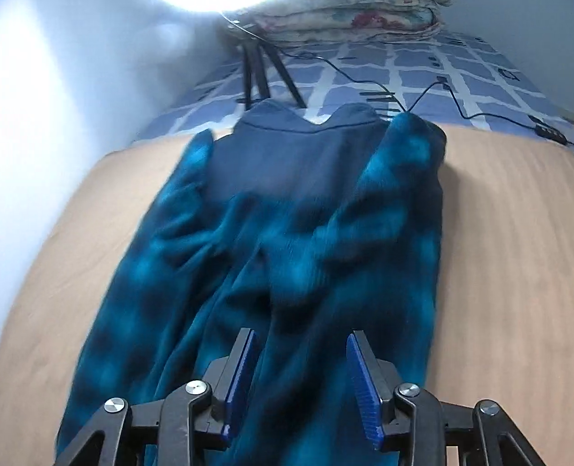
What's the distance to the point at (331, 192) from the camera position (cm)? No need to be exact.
It's about 26 cm away.
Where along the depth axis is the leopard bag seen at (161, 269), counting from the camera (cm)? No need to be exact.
I can't spot any leopard bag.
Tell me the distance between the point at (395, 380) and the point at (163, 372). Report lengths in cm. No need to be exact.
Approximately 17 cm.
